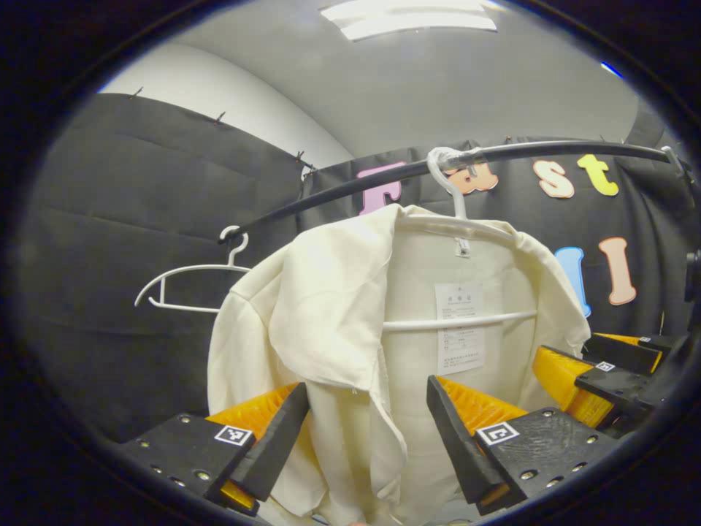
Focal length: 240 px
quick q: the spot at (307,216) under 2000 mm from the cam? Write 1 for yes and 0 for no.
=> 1
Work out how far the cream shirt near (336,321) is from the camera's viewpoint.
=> 131 mm
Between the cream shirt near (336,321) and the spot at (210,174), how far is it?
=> 1151 mm
